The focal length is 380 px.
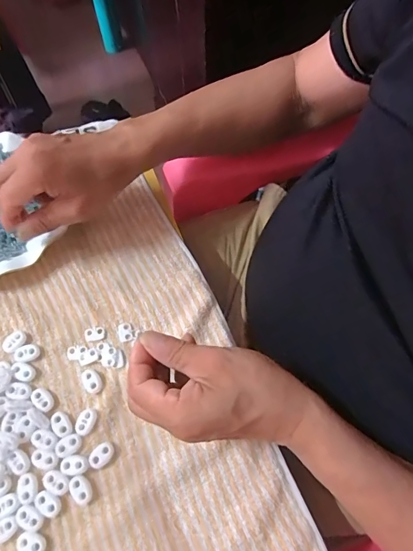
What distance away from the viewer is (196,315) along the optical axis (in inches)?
14.59

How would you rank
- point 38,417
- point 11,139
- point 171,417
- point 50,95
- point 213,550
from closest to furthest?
point 171,417 < point 213,550 < point 38,417 < point 11,139 < point 50,95

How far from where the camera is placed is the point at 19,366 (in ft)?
1.143

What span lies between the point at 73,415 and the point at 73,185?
0.200m

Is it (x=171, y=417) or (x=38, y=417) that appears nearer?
(x=171, y=417)

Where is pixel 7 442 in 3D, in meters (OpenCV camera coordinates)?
(-0.166, 0.139, 0.319)

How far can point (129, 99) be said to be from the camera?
119.7 centimetres

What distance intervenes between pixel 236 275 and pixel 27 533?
311 millimetres

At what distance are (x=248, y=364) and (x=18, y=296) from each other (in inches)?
9.94

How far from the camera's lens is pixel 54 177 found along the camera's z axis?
32.1cm

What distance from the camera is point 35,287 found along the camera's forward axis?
390mm

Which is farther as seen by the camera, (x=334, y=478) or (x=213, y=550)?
(x=213, y=550)

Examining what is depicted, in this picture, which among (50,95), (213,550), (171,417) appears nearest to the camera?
(171,417)

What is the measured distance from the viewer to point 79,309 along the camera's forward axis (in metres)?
0.378

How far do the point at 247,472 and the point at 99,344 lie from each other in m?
0.173

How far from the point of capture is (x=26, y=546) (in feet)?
0.963

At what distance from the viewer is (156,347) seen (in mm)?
285

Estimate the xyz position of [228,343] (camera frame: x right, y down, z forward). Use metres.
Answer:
(0.021, 0.064, 0.359)

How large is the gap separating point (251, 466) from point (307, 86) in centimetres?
36.9

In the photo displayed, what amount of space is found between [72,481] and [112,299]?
0.532ft

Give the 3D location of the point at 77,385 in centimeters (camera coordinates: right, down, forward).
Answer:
(-11.9, 10.1, 35.1)

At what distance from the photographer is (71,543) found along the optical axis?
0.983ft

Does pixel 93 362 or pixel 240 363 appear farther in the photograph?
pixel 93 362
